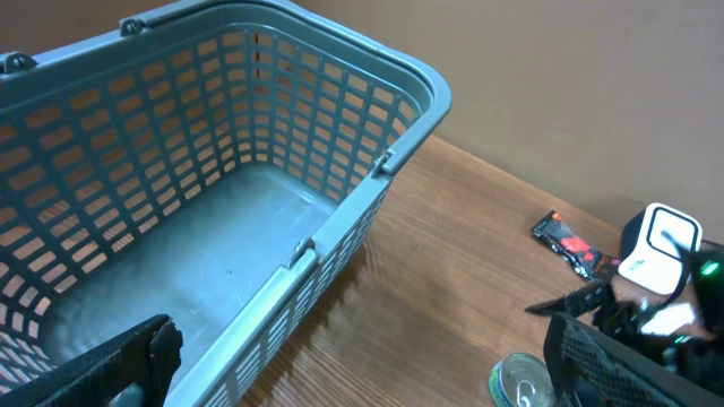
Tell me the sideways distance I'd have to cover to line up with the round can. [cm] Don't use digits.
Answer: Nineteen centimetres right
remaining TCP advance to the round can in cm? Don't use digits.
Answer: Twenty-three centimetres
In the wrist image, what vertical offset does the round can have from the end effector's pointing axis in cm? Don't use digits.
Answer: Thirty-one centimetres down
